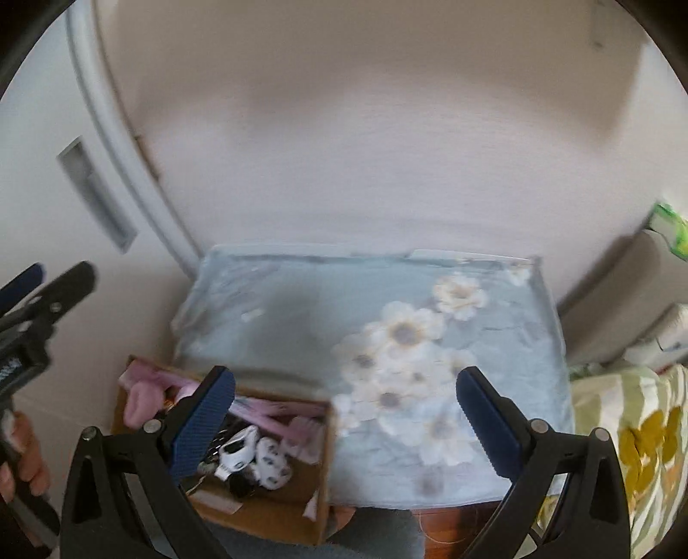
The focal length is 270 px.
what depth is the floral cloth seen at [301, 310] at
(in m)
0.429
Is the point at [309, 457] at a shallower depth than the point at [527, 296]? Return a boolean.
true
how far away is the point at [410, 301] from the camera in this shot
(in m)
0.427
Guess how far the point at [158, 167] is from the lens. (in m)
0.317
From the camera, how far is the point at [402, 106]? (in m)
0.239
